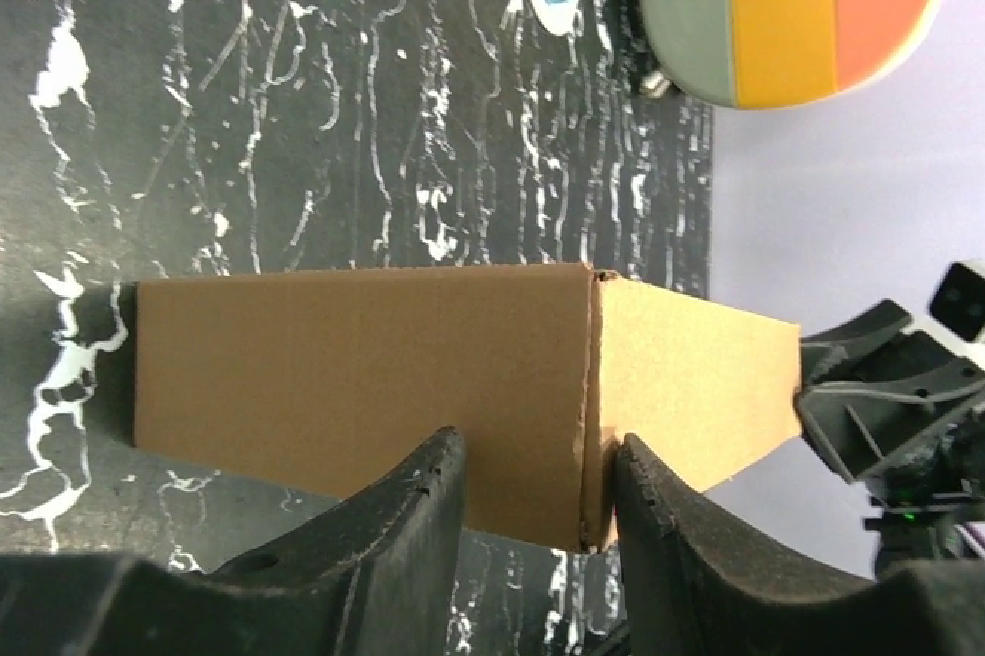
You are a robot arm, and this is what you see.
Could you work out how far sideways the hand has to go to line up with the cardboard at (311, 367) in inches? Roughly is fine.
Left 2 inches.

